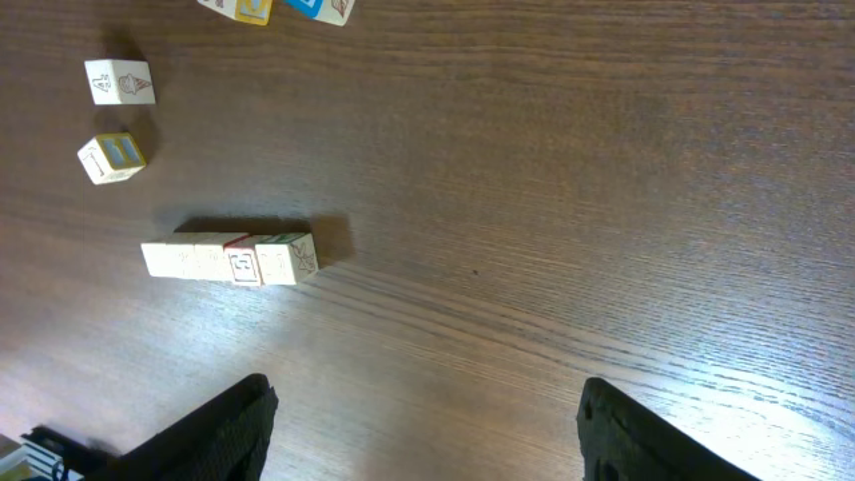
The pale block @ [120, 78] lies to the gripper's left.
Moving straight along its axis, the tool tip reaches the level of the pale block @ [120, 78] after 26 centimetres.
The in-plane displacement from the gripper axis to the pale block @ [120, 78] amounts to 22 centimetres to the left and 5 centimetres up.
